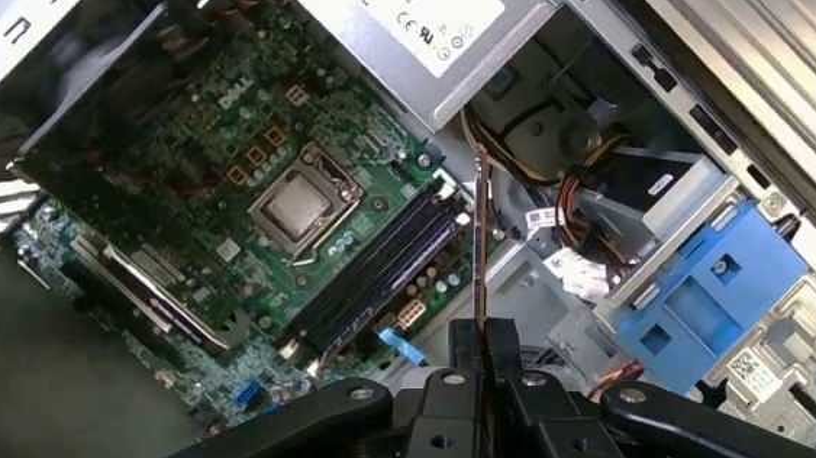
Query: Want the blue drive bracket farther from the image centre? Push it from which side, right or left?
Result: left
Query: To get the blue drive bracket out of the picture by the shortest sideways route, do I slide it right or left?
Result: right
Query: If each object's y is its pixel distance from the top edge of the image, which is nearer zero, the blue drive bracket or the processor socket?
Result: the processor socket
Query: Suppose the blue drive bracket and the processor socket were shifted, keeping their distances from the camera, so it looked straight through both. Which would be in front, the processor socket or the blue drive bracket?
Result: the blue drive bracket
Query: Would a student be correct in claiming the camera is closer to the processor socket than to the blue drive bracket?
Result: no
